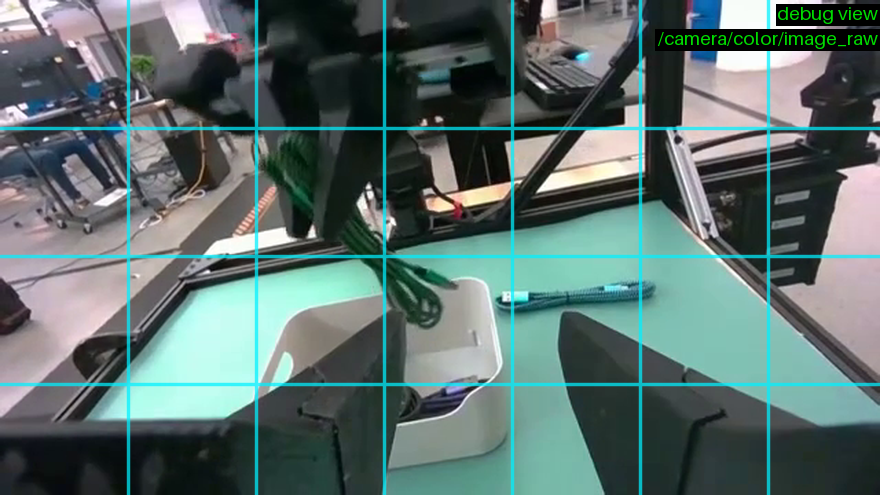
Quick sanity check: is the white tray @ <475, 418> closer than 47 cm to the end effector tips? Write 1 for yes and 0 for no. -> 1
